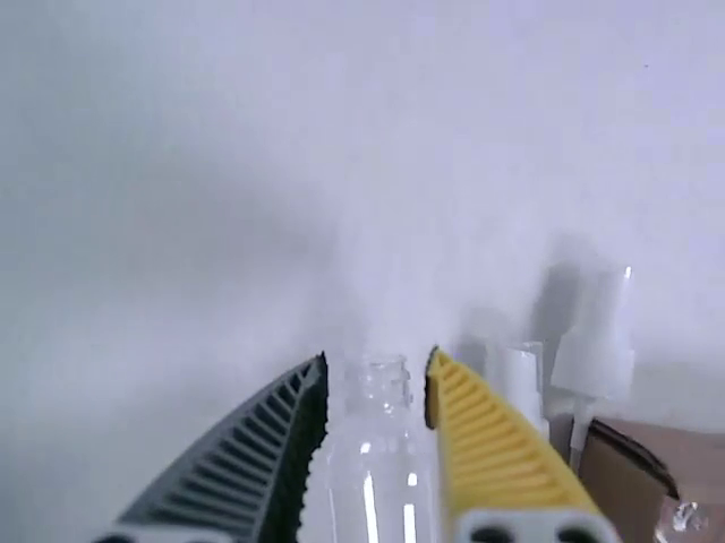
(1) Find the depth of the surface at x=152, y=257. Answer in mm. Answer in JSON.
Solution: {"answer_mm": 148}
(2) How far from the camera would you say the cardboard box seen at x=622, y=451 is, in mm? Answer in JSON.
Solution: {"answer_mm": 148}
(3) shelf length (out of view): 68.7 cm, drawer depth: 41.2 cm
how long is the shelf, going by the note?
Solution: 68.7 cm
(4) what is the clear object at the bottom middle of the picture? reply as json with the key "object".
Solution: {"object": "bottle"}
(5) does the surface at x=167, y=84 sit further than 300 millimeters away from the lens
Answer in JSON.
Solution: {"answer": false}
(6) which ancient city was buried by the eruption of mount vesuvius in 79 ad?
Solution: pompeii was buried by the eruption, along with nearby towns like herculaneum.
(7) Along the viewing direction, how far away is the surface at x=141, y=424, in mm? Answer in JSON.
Solution: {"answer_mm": 154}
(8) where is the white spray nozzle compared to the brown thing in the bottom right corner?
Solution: the white spray nozzle is next to the brown thing, at its upper left.
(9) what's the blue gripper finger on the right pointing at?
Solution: that finger is yellow, not blue; it points toward the bottle's neck
